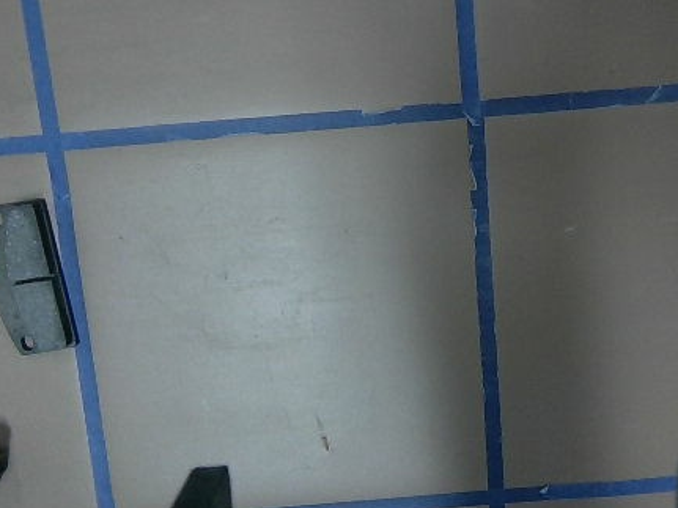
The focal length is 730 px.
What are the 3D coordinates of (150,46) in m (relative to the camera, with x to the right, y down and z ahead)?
(-0.106, -0.117, 0.415)

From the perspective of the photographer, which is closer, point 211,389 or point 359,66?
point 359,66

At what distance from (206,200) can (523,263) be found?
19.0cm

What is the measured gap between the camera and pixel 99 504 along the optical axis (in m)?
0.475

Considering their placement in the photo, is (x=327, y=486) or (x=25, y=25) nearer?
(x=25, y=25)

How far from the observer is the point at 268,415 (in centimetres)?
45.7

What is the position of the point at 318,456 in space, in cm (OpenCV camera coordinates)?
(-1.2, 12.5, 46.0)

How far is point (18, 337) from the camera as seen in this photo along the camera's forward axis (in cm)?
44.9

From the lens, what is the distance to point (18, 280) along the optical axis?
17.21 inches

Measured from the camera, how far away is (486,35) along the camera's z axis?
1.317ft

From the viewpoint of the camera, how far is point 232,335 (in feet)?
1.467

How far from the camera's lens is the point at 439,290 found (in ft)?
1.423

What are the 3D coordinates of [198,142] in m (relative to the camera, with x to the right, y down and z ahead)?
(-0.080, -0.064, 0.424)

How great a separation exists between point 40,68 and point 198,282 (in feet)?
0.494

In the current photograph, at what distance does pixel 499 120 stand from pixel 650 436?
218 mm

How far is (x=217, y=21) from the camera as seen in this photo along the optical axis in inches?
16.12

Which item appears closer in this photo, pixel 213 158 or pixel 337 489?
pixel 213 158

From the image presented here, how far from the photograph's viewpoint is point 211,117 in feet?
1.381

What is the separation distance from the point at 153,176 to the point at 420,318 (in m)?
0.177

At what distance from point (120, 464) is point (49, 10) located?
273 millimetres

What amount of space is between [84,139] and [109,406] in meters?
0.162
